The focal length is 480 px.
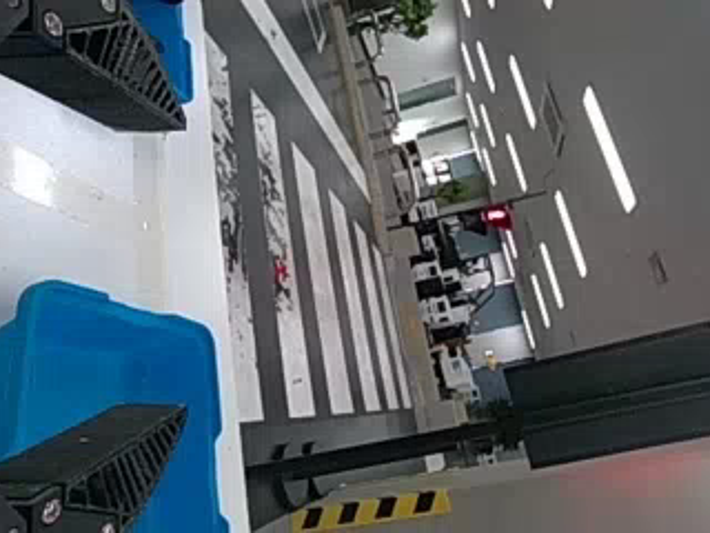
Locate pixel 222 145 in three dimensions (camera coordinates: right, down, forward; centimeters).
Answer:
(-74.3, -68.3, 272.3)

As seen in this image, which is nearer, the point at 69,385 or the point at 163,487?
the point at 69,385

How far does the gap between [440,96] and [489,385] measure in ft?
24.40

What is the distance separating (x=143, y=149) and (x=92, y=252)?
0.19 meters

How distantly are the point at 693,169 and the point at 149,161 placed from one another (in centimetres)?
354.7

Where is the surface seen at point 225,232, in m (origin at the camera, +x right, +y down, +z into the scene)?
(-0.666, -0.177, 2.488)

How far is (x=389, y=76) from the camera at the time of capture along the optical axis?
26.496 feet

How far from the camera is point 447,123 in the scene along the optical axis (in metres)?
8.18

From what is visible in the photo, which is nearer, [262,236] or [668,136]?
[262,236]

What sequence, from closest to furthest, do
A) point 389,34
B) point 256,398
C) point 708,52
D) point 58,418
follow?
point 58,418 < point 256,398 < point 708,52 < point 389,34

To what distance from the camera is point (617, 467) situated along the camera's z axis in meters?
2.09

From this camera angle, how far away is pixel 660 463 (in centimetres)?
204.0

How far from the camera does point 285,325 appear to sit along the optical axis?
295.8 centimetres

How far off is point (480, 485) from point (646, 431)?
0.94 metres

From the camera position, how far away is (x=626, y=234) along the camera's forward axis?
4.58 meters

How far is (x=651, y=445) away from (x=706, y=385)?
10.90 inches

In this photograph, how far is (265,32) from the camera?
4.10 meters

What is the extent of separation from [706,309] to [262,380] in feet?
10.36

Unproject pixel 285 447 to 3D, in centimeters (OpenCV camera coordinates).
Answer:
(-36.0, 93.8, 249.9)

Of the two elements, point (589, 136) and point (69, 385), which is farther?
point (589, 136)

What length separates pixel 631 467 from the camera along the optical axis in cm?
207.0

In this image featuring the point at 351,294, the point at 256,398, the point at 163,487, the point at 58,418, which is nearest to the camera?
the point at 58,418

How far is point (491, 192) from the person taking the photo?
7.99 m
